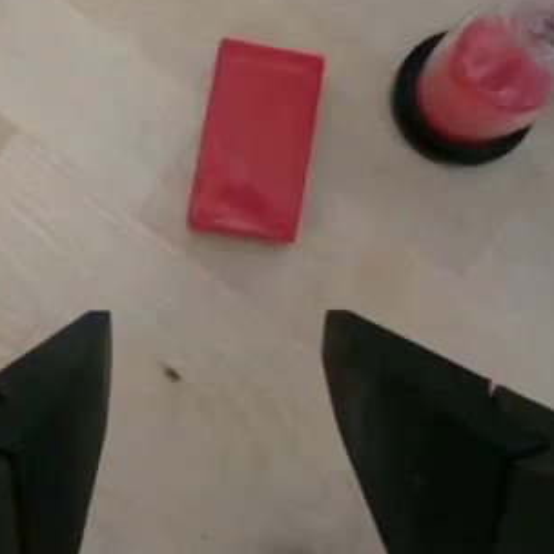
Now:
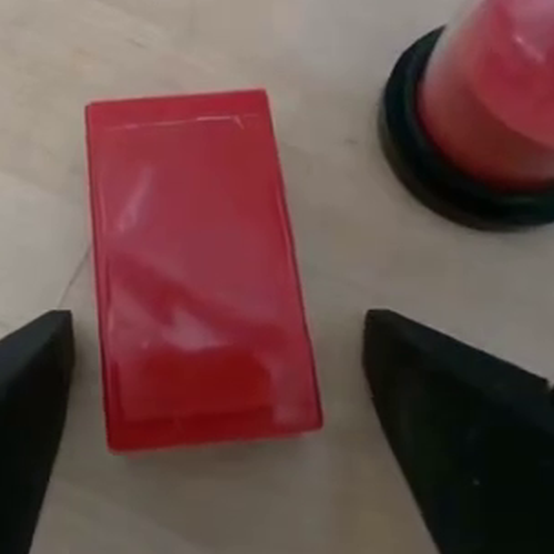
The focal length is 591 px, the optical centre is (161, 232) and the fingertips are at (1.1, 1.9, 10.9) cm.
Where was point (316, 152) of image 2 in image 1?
[349, 95]
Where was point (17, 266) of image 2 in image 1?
[162, 129]
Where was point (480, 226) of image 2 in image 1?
[431, 158]
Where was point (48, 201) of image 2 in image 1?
[185, 92]
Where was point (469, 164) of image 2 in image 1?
[431, 122]
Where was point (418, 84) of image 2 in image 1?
[420, 68]
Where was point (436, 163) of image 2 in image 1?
[415, 117]
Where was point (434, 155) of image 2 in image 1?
[415, 113]
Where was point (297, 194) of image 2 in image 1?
[327, 118]
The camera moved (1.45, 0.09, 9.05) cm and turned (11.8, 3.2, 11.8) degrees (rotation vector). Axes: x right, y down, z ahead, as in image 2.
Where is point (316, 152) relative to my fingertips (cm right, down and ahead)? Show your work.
Same point in image 1: (349, 95)
Lens distortion: small
Corrected for the turn = (349, 95) rotated by (-11.8, -3.2, -11.8) degrees = (290, 189)
Shift in y = 189 - 152 = 37 px
Pixels from centre = 189 - 232 = -43 px
Depth = (focal length · move down - pixels from centre · move ahead) / shift = (591 · 0.09 - (-43) · 9.05) / 37 = (53.19 - (-389.15)) / 37 = 442.34 / 37 = 12.0 cm
Right of the camera = (x - centre x) · depth / focal length = (316 - 161) · 12.0 / 591 = 3.1 cm
Down from the camera = (y - centre y) · depth / focal length = (152 - 232) · 12.0 / 591 = -1.6 cm
From the fingertips = (right, down, depth) - fingertips = (3.1, -1.6, 12.0) - (1.1, 1.9, 10.9) = (2.0, -3.5, 1.1) cm
Would the fingertips close on that exact spot? no
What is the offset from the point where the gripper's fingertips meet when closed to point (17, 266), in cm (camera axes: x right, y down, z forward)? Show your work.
Same point in image 1: (162, 129)
Lens distortion: small
Corrected for the turn = (162, 129) rotated by (-11.8, -3.2, -11.8) degrees = (121, 256)
Shift in x = 121 - 17 = 104 px
Pixels from centre = 121 - 161 = -40 px
Depth = (focal length · move right - pixels from centre · move ahead) / shift = (591 · 1.45 - (-40) · 9.05) / 104 = (856.95 - (-362)) / 104 = 1218.95 / 104 = 11.7 cm
Right of the camera = (x - centre x) · depth / focal length = (17 - 161) · 11.7 / 591 = -2.9 cm
Down from the camera = (y - centre y) · depth / focal length = (266 - 232) · 11.7 / 591 = 0.7 cm
From the fingertips = (right, down, depth) - fingertips = (-2.9, 0.7, 11.7) - (1.1, 1.9, 10.9) = (-4.0, -1.2, 0.8) cm
Would the fingertips close on that exact spot? maybe
